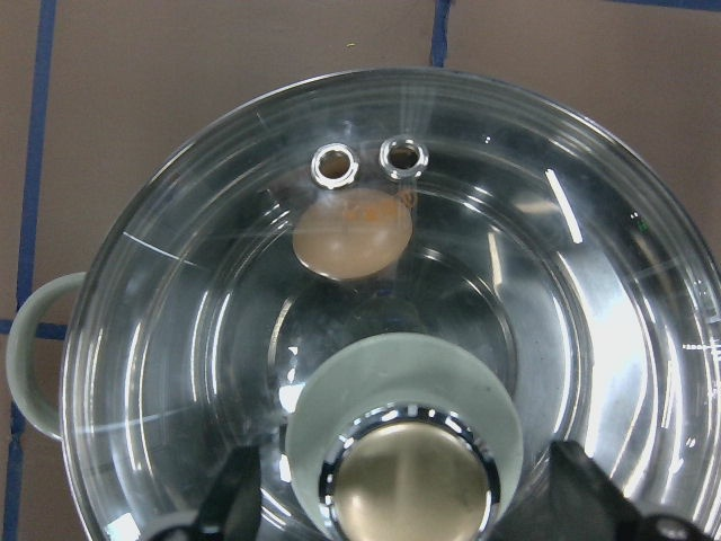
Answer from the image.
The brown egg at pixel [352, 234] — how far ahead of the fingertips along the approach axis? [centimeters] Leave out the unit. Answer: 9.2
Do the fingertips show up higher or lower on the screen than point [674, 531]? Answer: higher
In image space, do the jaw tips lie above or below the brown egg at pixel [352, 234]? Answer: below
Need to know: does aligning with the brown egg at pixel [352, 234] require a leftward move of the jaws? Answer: yep
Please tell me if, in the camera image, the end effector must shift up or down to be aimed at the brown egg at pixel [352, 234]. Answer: up
